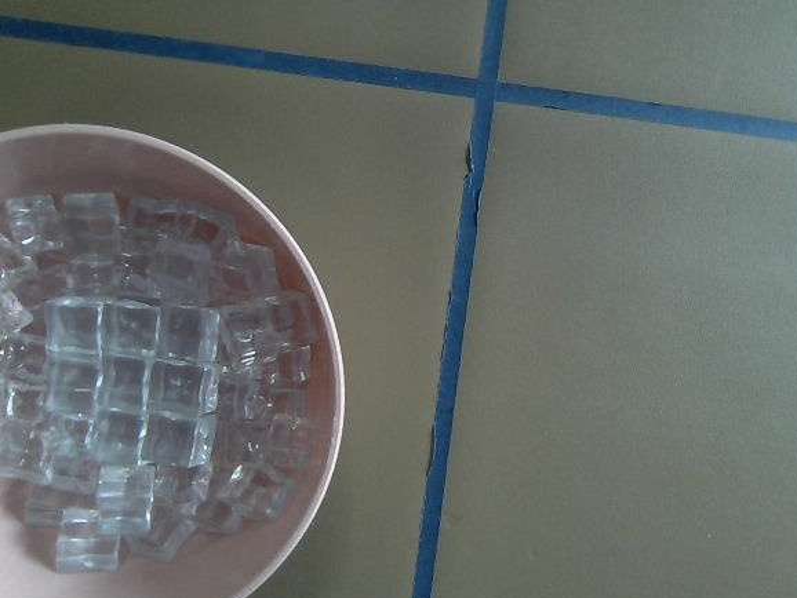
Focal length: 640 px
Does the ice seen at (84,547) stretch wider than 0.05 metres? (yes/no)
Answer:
No.
